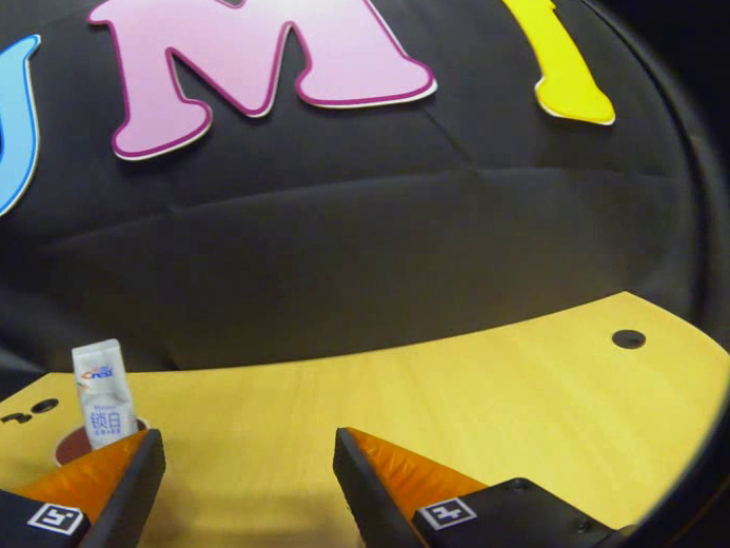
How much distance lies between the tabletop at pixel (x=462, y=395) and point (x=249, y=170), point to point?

35.4 cm

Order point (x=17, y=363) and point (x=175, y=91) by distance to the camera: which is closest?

point (x=175, y=91)

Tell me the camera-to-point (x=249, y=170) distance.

32.4 cm

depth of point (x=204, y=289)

38.2 cm

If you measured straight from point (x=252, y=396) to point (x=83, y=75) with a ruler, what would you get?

51.4 cm

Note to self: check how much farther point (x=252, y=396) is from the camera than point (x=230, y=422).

5.4 cm

